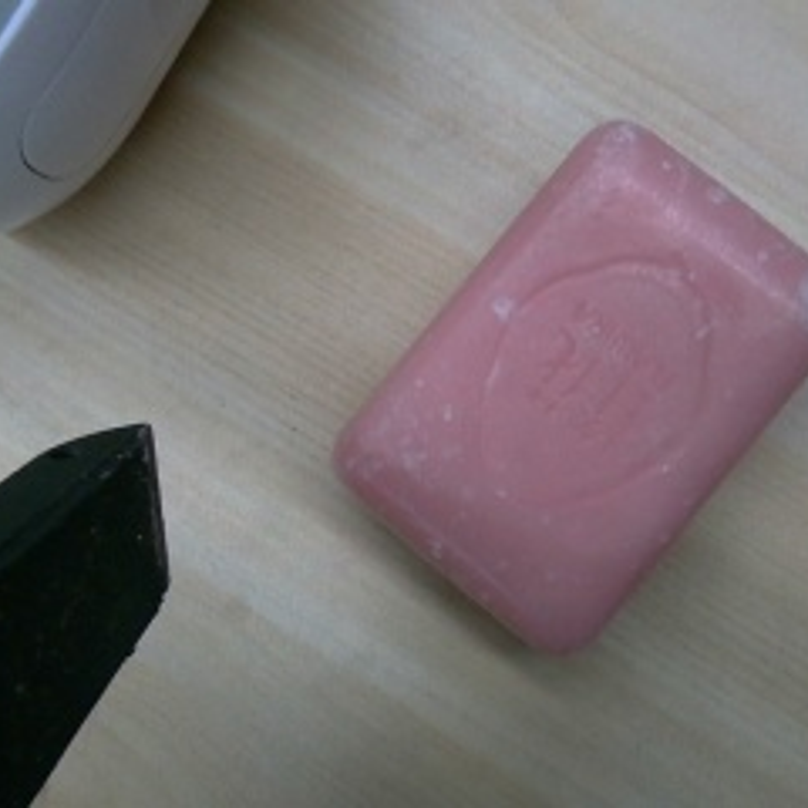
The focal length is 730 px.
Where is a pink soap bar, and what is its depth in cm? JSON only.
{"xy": [641, 324], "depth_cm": 11.3}
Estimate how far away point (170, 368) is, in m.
0.147
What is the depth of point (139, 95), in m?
0.117
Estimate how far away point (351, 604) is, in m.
0.144
